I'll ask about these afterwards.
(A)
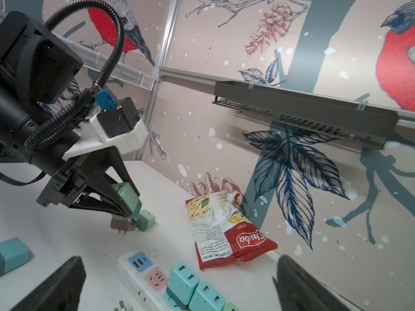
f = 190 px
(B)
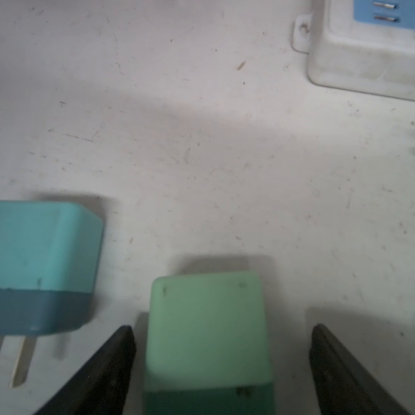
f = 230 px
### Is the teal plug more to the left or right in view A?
Left

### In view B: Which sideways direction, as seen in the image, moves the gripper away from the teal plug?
Right

